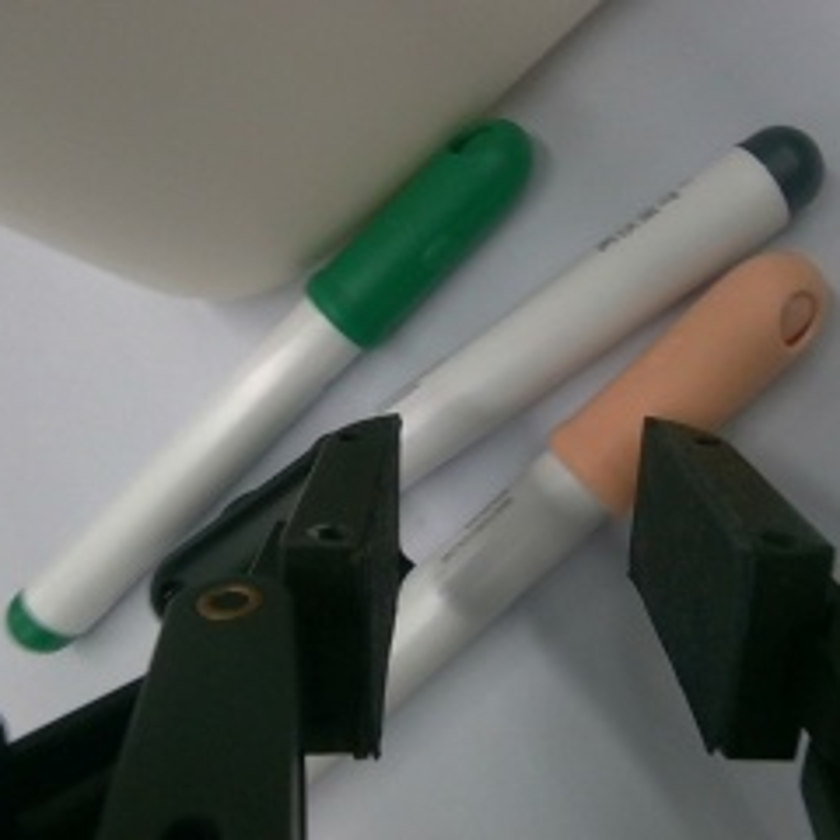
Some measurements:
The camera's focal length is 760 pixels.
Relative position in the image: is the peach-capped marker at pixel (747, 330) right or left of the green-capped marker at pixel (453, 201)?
right

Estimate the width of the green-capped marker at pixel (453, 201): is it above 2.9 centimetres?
no

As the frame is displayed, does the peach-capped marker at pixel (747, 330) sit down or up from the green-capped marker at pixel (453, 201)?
down

